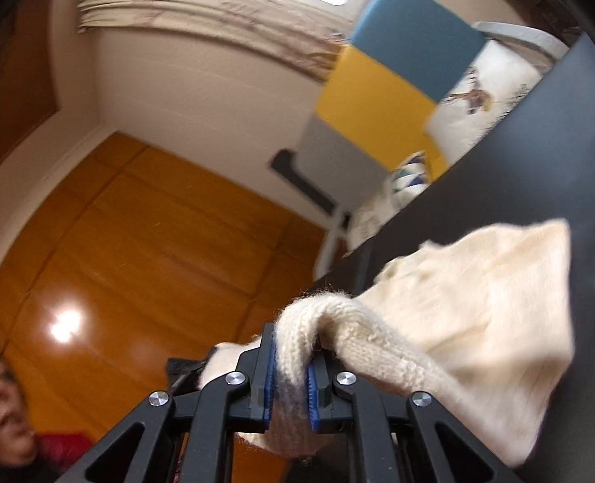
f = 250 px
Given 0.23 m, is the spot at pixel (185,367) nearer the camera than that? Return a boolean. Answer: false
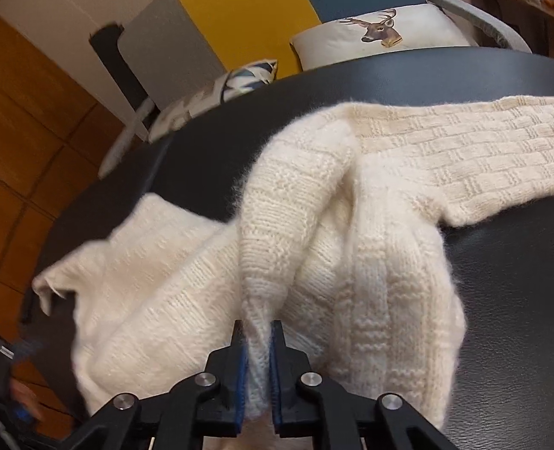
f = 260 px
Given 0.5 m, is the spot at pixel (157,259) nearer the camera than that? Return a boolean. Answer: true
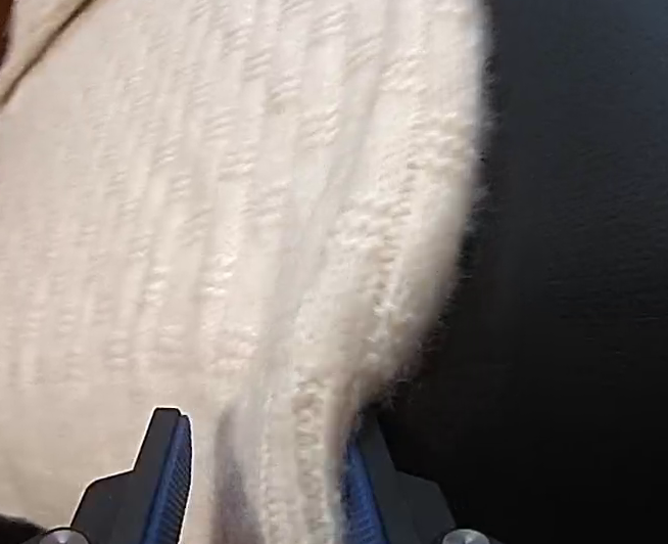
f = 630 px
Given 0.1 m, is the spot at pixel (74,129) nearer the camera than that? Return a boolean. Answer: false
